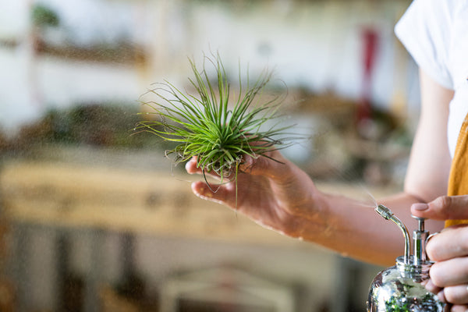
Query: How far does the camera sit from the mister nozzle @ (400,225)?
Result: 60.2cm.
